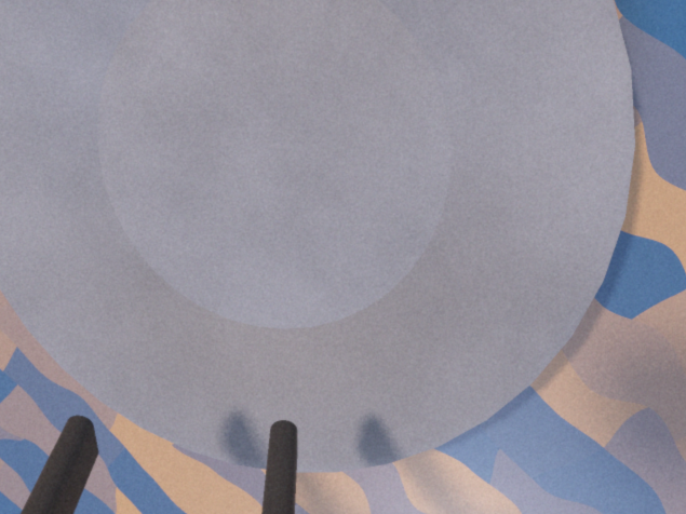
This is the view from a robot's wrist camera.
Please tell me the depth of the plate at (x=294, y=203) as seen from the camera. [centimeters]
The plate at (x=294, y=203) sits about 16.7 centimeters away.
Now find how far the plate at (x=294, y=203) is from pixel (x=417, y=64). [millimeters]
46 millimeters
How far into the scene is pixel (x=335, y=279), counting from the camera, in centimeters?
17.1 centimeters or so.
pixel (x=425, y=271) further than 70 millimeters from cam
Yes
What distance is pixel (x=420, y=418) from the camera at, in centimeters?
Roughly 16.5 centimeters.
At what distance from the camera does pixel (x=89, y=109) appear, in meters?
Pixel (x=89, y=109) sits about 0.170 meters away.
